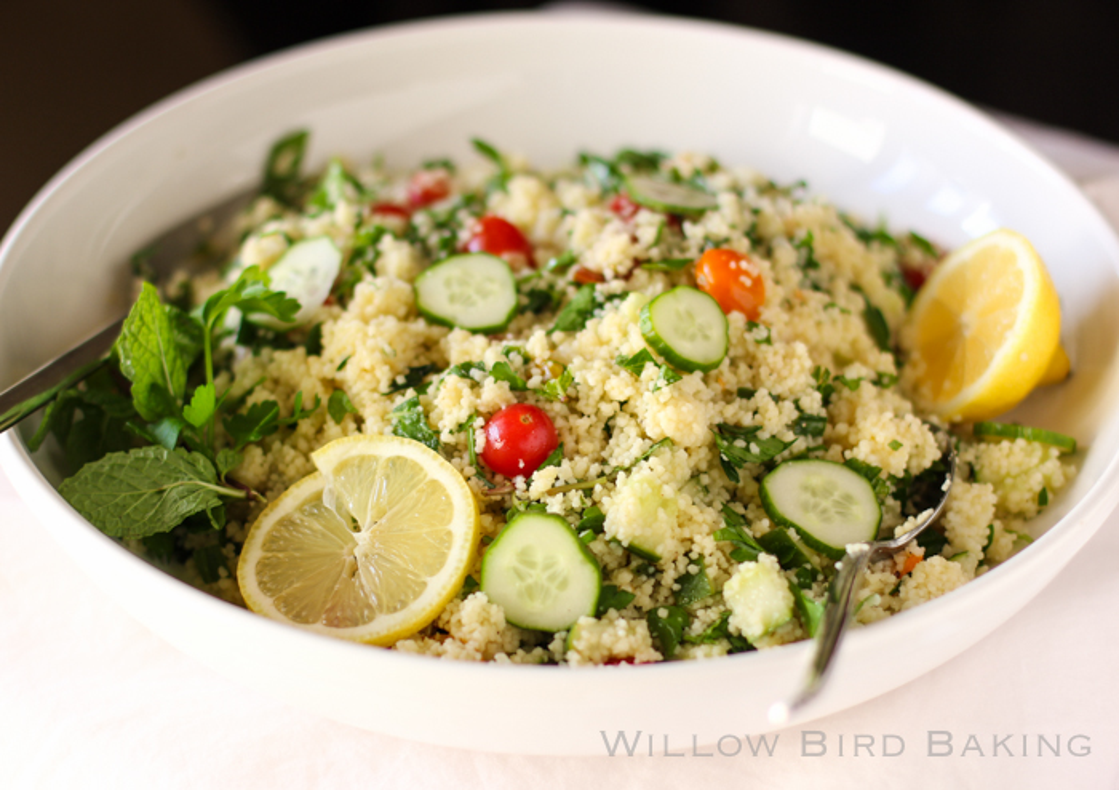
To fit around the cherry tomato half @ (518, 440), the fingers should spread 0.8 in.
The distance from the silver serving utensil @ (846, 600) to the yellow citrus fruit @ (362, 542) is 4.7 in.
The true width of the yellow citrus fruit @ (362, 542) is 2.5 in.
